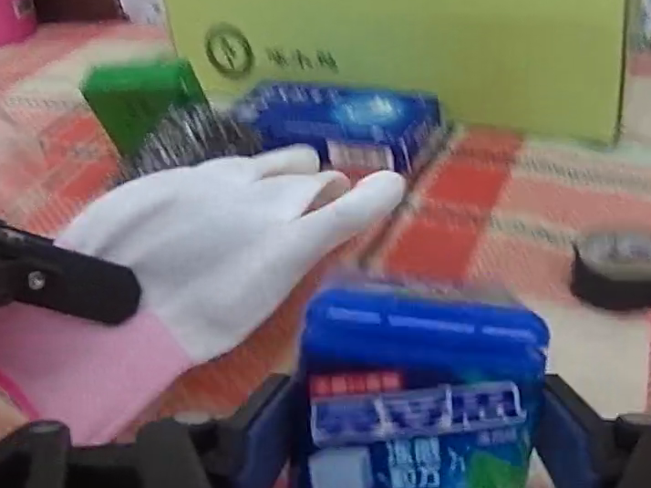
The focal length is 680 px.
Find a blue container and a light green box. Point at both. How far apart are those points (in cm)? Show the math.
Blue container: pixel (420, 383), depth ~ 12.1 cm
Light green box: pixel (497, 13), depth ~ 31.8 cm
Gap in the image plane ~ 13.7 cm
Depth gap = 31.8 - 12.1 = 19.7 cm
Distance = sqrt(gap in the image plane**2 + depth gap**2) = sqrt(13.7**2 + 19.7**2) = 24.0 cm
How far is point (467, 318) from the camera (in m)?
0.121
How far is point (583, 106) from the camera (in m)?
0.332
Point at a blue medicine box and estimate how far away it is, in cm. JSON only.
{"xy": [355, 128], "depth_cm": 33.4}
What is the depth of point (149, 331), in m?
0.191
